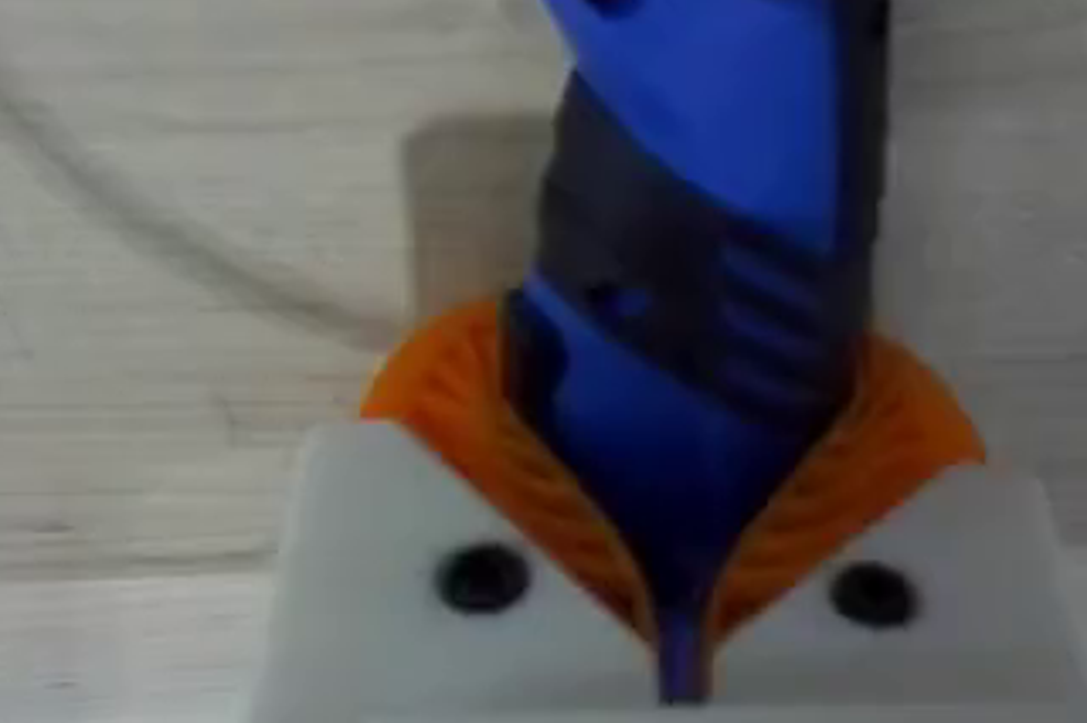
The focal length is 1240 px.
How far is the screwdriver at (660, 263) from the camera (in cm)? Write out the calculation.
Real span ≈ 4.6 cm
Edge pixels: (539, 260), (872, 270)
Apparent span = √((872 − 539)² + (270 − 260)²) = 333 px
Distance from the camera = focal length × real span / apparent span = 1240 × 4.6 / 333 = 17.1 cm
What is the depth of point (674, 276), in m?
0.168
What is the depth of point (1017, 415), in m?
0.216
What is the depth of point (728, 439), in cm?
16.7
